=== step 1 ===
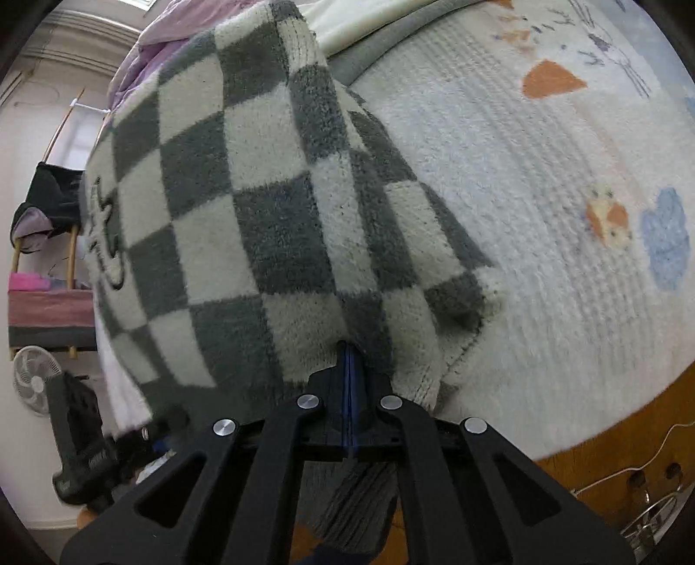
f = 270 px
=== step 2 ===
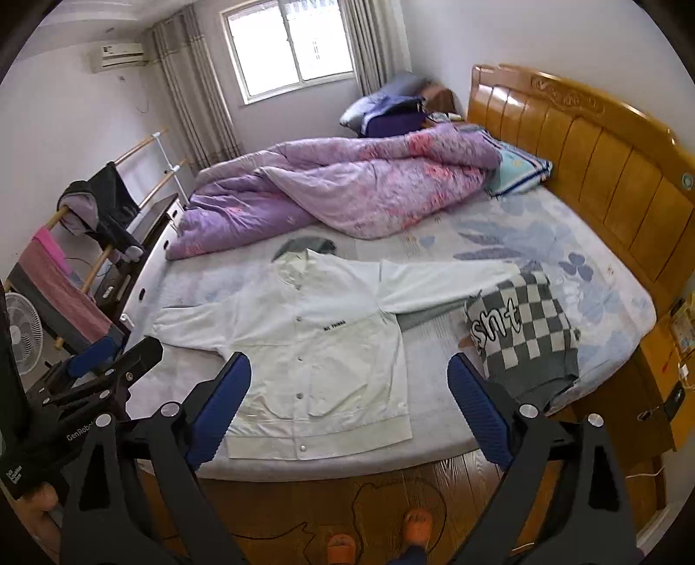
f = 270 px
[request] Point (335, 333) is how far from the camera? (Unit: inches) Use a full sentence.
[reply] The distance from the camera to point (335, 333) is 28.0 inches.
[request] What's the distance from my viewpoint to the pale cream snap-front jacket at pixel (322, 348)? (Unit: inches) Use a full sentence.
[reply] The depth at the pale cream snap-front jacket at pixel (322, 348) is 27.0 inches.
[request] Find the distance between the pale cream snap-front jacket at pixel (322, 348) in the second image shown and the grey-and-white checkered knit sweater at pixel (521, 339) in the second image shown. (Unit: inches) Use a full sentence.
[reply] The distance from the pale cream snap-front jacket at pixel (322, 348) in the second image shown to the grey-and-white checkered knit sweater at pixel (521, 339) in the second image shown is 19.8 inches.
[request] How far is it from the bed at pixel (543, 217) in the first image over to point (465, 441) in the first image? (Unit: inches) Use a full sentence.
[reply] Going straight from the bed at pixel (543, 217) in the first image to point (465, 441) in the first image covers 5.6 inches.
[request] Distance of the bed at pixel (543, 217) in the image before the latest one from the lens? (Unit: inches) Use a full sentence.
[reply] Looking through the camera, the bed at pixel (543, 217) in the image before the latest one is about 5.2 inches away.
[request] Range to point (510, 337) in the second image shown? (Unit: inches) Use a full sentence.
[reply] Point (510, 337) in the second image shown is at a depth of 20.7 inches.
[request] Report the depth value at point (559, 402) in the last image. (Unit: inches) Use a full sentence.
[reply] From the lens, point (559, 402) in the last image is about 17.9 inches away.
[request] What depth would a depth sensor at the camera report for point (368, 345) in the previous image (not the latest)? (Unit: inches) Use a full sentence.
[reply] The distance from the camera to point (368, 345) in the previous image (not the latest) is 4.6 inches.
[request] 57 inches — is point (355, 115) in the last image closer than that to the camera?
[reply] nope
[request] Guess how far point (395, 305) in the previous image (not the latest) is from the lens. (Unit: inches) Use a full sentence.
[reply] Looking through the camera, point (395, 305) in the previous image (not the latest) is about 4.4 inches away.
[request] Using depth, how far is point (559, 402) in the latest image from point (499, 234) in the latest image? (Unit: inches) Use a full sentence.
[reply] The actual distance between point (559, 402) in the latest image and point (499, 234) in the latest image is close to 25.0 inches.
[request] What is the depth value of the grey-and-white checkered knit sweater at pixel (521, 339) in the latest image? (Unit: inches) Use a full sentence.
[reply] Judging by eye, the grey-and-white checkered knit sweater at pixel (521, 339) in the latest image is 20.8 inches from the camera.
